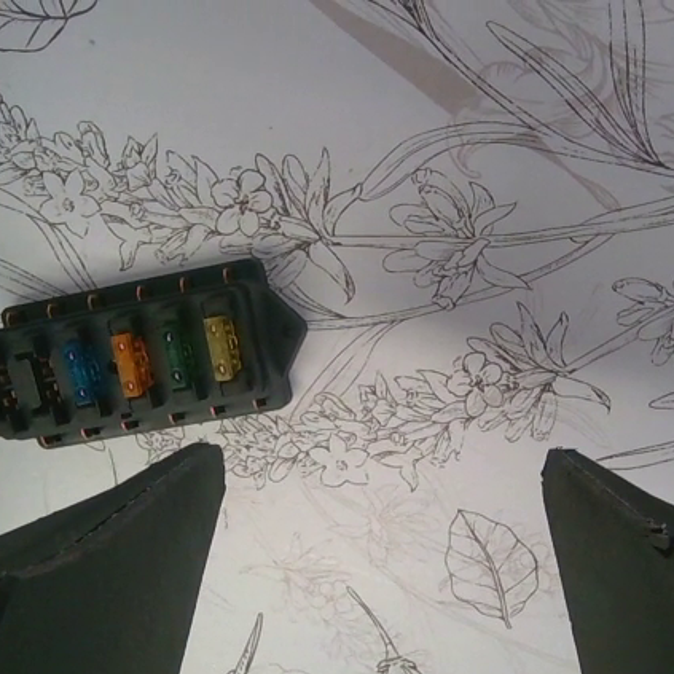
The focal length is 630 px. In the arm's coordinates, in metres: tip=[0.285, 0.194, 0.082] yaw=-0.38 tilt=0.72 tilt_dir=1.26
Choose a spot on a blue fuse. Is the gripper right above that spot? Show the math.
Blue fuse: at (85, 373)
Spot straight below the gripper: (390, 403)
Gap right in the image ≈ -0.092 m
Gap up in the image ≈ 0.015 m
Image right, in the arm's axes = (cos(yaw), sin(yaw)) = (cos(-0.38), sin(-0.38)) = (0.929, -0.371)
Image up, in the arm's axes = (-sin(yaw), cos(yaw)) = (0.371, 0.929)
Move = gap right × image right + gap up × image up = -0.092 × (0.929, -0.371) + 0.015 × (0.371, 0.929) = (-0.080, 0.048) m
Goal = tip + move = (0.285, 0.194) + (-0.080, 0.048) = (0.205, 0.242) m
Length of the move = √((-0.080)² + 0.048²) = 0.093 m
Lined up (within 0.02 m)? 0.093 ≥ 0.02, so no
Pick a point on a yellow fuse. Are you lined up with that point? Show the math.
Yellow fuse: at (222, 341)
Spot straight below the gripper: (390, 403)
Gap right in the image ≈ -0.048 m
Gap up in the image ≈ 0.025 m
Image right, in the arm's axes = (cos(yaw), sin(yaw)) = (cos(-0.38), sin(-0.38)) = (0.929, -0.371)
Image up, in the arm's axes = (-sin(yaw), cos(yaw)) = (0.371, 0.929)
Move = gap right × image right + gap up × image up = -0.048 × (0.929, -0.371) + 0.025 × (0.371, 0.929) = (-0.035, 0.041) m
Goal = tip + move = (0.285, 0.194) + (-0.035, 0.041) = (0.250, 0.235) m
Length of the move = √((-0.035)² + 0.041²) = 0.054 m
Lined up (within 0.02 m)? 0.054 ≥ 0.02, so no
